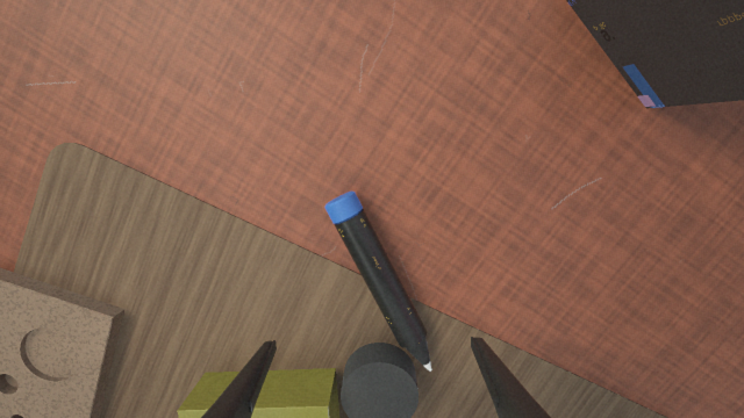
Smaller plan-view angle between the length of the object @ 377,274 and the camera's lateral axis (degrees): 63 deg
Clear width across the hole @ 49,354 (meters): 0.03 m
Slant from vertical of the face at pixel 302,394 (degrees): 0 deg
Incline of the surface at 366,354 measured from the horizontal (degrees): 90 deg
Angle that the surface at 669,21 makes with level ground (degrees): 90 deg
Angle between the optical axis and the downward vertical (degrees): 12 deg
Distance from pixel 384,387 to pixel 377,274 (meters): 0.06 m
